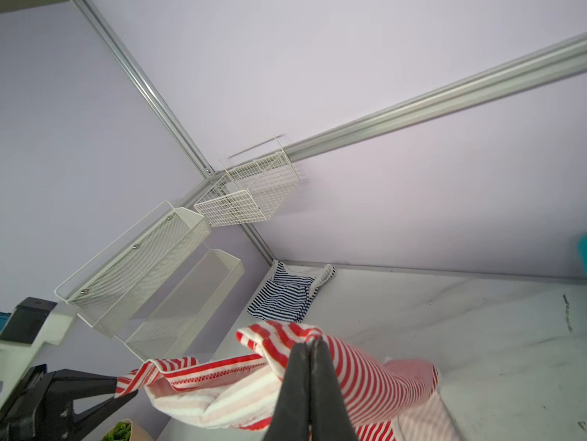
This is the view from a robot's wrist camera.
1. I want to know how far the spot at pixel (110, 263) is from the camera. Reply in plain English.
That's 65.5 centimetres.
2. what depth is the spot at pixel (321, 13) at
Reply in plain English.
Close to 40.2 centimetres.
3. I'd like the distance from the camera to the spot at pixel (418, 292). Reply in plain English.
58.8 centimetres or so.
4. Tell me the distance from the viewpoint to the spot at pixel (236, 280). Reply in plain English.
Depth: 78.4 centimetres.
